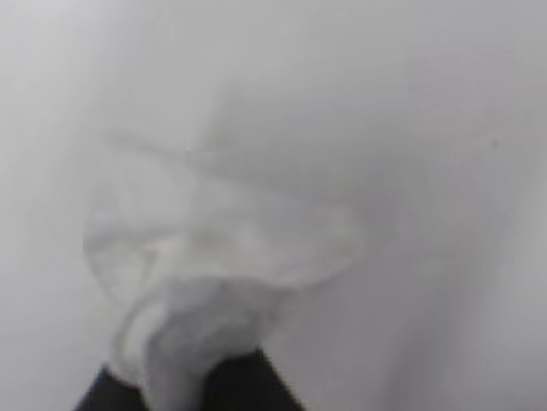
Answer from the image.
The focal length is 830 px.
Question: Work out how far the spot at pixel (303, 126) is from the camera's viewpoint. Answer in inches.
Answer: Approximately 5.9 inches.

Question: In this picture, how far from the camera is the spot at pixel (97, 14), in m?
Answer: I'd estimate 0.141 meters.

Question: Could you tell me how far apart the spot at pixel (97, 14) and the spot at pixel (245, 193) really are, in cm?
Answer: Approximately 4.1 centimeters.

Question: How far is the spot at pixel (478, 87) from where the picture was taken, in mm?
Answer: 151 millimeters from the camera.

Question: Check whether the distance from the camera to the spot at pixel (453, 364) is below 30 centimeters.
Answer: yes

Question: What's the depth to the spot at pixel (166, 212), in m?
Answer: About 0.148 meters.

